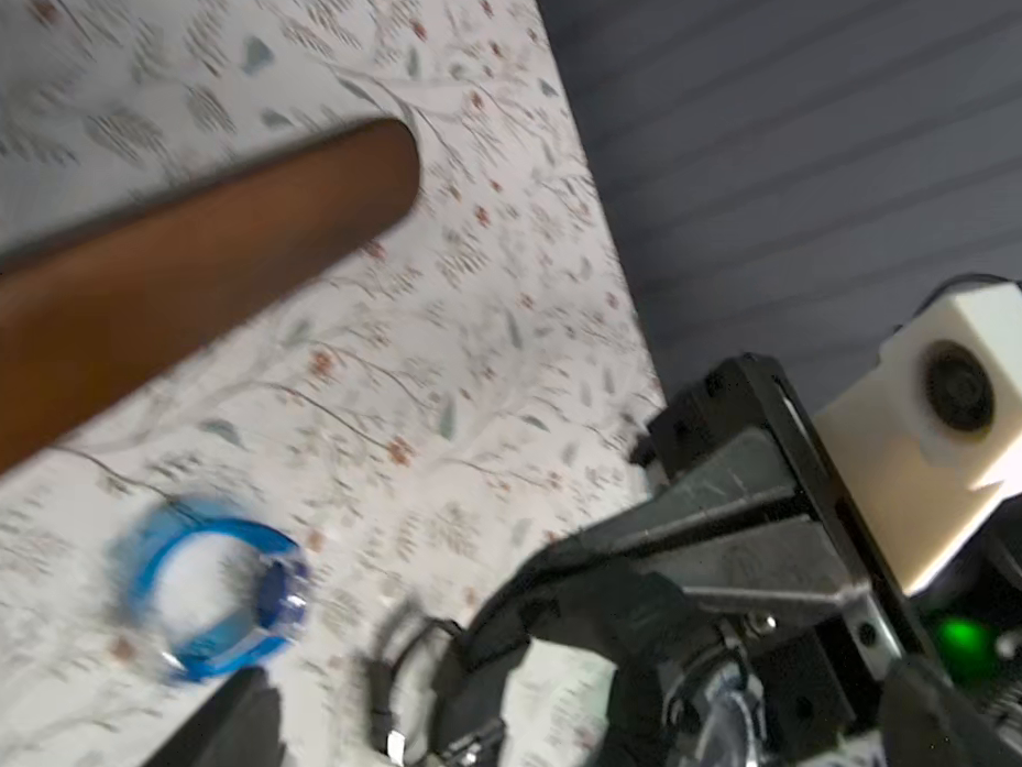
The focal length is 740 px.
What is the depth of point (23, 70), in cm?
34.2
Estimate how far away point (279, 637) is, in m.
0.348
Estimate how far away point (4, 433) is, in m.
0.173
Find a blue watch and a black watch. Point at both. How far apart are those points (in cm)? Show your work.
Blue watch: pixel (220, 594), depth ≈ 35.5 cm
Black watch: pixel (702, 765), depth ≈ 13.3 cm
Offset across the image ≈ 19.9 cm
Depth offset = 35.5 - 13.3 = 22.2 cm
Total distance = √(offset across the image² + depth offset²) = √(19.9² + 22.2²) = 29.8 cm
